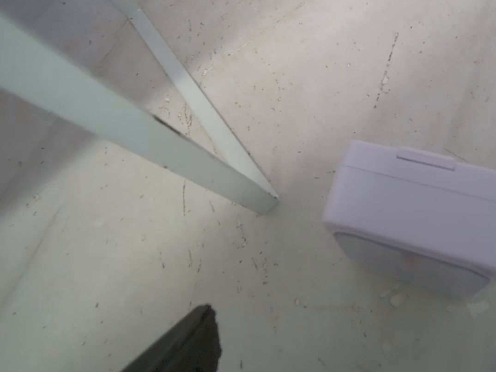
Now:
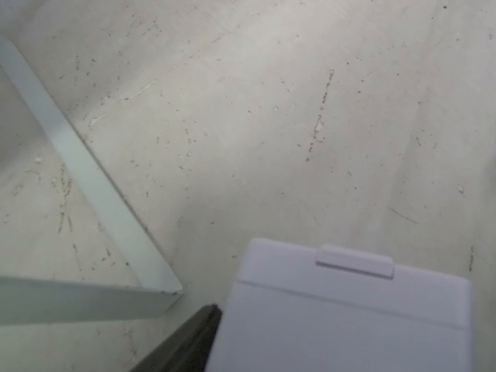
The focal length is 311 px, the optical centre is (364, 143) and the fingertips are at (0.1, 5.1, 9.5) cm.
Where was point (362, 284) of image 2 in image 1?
[432, 172]
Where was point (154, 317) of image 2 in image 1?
[259, 214]
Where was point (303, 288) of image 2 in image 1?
[389, 172]
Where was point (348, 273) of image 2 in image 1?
[421, 164]
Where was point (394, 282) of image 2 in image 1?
[455, 172]
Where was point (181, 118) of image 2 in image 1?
[272, 71]
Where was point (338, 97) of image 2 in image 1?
[402, 56]
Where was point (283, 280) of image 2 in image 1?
[374, 166]
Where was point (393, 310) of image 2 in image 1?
[454, 189]
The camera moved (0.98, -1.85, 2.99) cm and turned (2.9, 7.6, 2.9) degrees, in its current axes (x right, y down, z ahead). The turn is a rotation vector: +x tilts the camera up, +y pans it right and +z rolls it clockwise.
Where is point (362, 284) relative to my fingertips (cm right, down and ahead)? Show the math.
In image 1: (432, 172)
Lens distortion: small
Without the rotation = (432, 172) rotated by (-2.9, -7.6, -2.9) degrees = (392, 185)
Shift in y = 185 - 284 = -99 px
Pixels from centre = 185 - 143 = 42 px
Depth = (focal length × move down - pixels from centre × move ahead) / shift = (311 × (-1.85) - 42 × 2.99) / (-99) = (-575.35 - 125.58) / (-99) = -700.93 / (-99) = 7.1 cm
Right of the camera ≈ 0.0 cm
Down from the camera ≈ 3.0 cm
Offset = (right, down, depth) - fingertips = (0.0, 3.0, 7.1) - (0.1, 5.1, 9.5) = (-0.1, -2.1, -2.4) cm
If I closed now, would that point be between the fingertips? no
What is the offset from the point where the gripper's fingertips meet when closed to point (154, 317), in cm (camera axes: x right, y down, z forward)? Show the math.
In image 1: (259, 214)
Lens distortion: small
Without the rotation = (259, 214) rotated by (-2.9, -7.6, -2.9) degrees = (213, 242)
Shift in y = 242 - 317 = -75 px
Pixels from centre = 242 - 143 = 99 px
Depth = (focal length × move down - pixels from centre × move ahead) / shift = (311 × (-1.85) - 99 × 2.99) / (-75) = (-575.35 - 296.01) / (-75) = -871.36 / (-75) = 11.6 cm
Right of the camera ≈ -7.9 cm
Down from the camera ≈ 6.1 cm
Offset = (right, down, depth) - fingertips = (-7.9, 6.1, 11.6) - (0.1, 5.1, 9.5) = (-8.0, 1.0, 2.1) cm
If I closed now, would that point be between the fingertips? no
